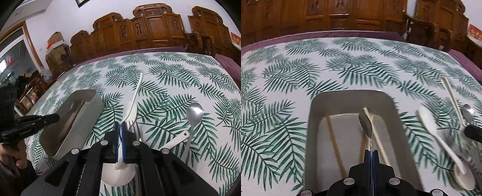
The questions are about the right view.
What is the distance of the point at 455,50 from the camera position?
119.4 cm

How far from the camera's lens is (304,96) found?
0.910ft

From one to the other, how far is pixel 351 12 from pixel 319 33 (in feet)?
1.13

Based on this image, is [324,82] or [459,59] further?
[459,59]

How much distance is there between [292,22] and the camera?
101.1 centimetres

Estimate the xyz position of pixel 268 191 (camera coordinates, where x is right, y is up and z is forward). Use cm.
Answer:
(-13.9, -12.4, 12.9)

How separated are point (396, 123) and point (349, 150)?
7.9cm

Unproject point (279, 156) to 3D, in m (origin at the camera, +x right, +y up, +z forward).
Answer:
(-0.131, -0.085, 0.174)

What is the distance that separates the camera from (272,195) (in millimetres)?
126

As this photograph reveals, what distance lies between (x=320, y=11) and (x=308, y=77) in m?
1.02

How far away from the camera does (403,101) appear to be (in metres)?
0.29

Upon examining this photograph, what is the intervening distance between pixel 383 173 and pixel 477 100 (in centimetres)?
46.6

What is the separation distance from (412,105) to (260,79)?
41.3 centimetres

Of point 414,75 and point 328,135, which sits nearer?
point 328,135

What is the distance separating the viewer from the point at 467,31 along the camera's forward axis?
44.40 inches

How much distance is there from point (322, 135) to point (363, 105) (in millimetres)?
86

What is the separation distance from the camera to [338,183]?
71 mm

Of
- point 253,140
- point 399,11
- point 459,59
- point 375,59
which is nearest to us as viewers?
point 253,140

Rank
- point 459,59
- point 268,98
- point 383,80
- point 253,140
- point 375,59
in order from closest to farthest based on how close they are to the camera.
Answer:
point 253,140, point 268,98, point 383,80, point 375,59, point 459,59

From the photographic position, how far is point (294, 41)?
552mm

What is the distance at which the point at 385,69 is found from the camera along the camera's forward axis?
388 millimetres

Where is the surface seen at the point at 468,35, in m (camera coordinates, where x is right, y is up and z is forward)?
(1.232, 0.830, 1.157)

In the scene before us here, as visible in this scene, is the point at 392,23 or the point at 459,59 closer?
the point at 459,59
